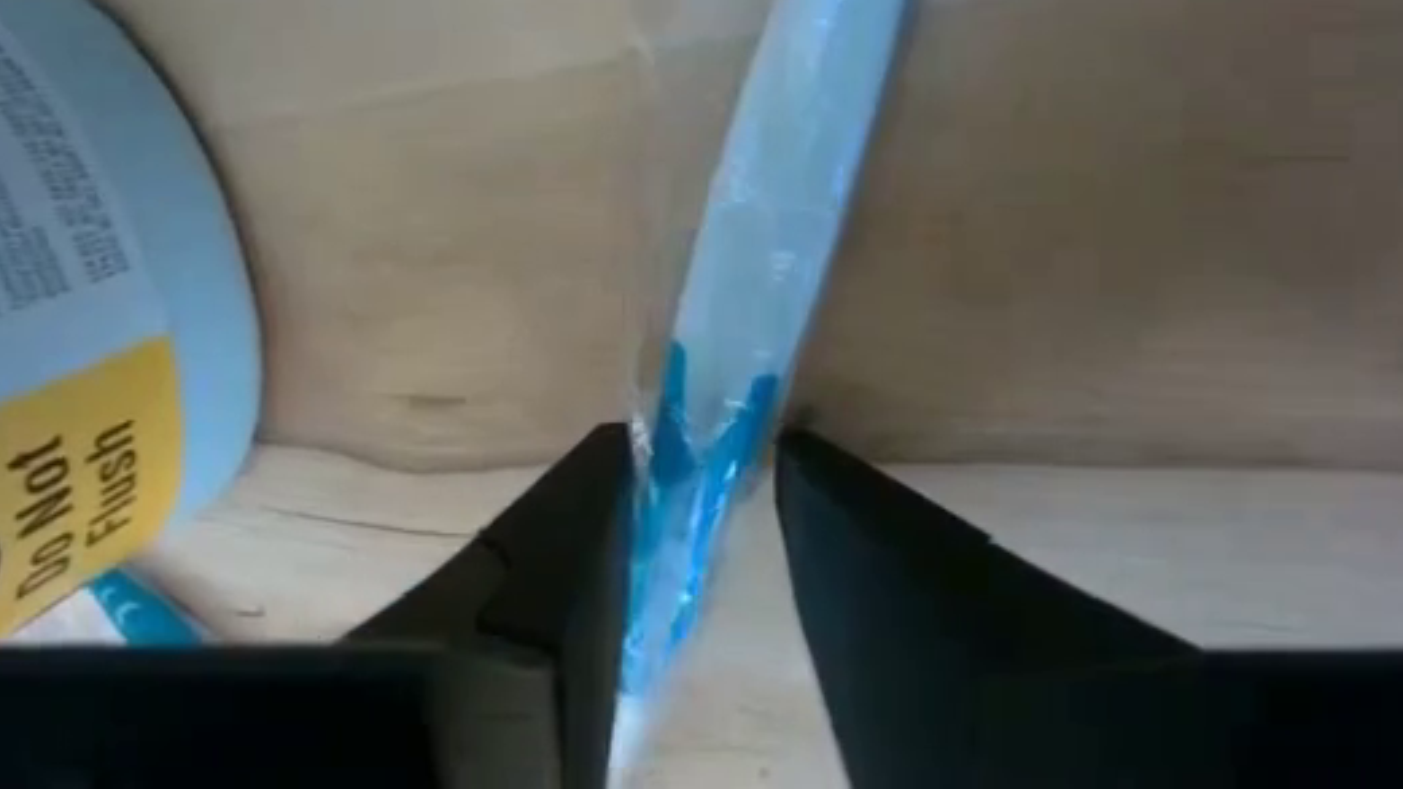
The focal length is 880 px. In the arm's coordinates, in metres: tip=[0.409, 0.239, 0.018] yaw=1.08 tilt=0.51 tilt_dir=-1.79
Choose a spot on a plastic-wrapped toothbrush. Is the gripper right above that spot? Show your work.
Plastic-wrapped toothbrush: at (822, 57)
Spot straight below the gripper: (710, 464)
Offset right in the image: about 0.010 m
Offset up in the image: about 0.051 m
Image right, in the arm's axes = (cos(yaw), sin(yaw)) = (cos(1.08), sin(1.08)) = (0.471, 0.882)
Image up, in the arm's axes = (-sin(yaw), cos(yaw)) = (-0.882, 0.471)
Move = offset right * image right + offset up * image up = 0.010 * (0.471, 0.882) + 0.051 * (-0.882, 0.471) = (-0.040, 0.033) m
Goal = tip + move = (0.409, 0.239) + (-0.040, 0.033) = (0.369, 0.272) m
Length of the move = sqrt((-0.040)^2 + 0.033^2) = 0.052 m
Lined up (within 0.02 m)? 0.052 >= 0.02, so no
